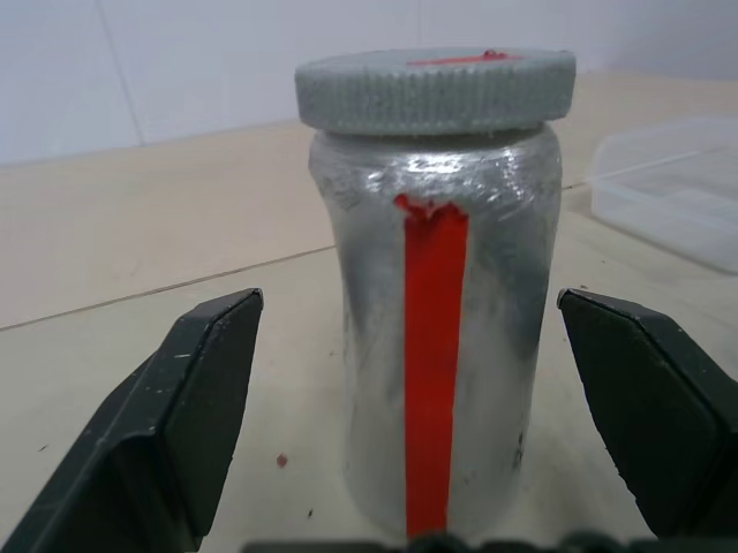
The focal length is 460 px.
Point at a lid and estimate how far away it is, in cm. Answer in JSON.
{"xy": [435, 88], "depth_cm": 6.1}
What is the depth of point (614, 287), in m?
0.206
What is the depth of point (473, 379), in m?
0.084
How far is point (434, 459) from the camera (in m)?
0.087
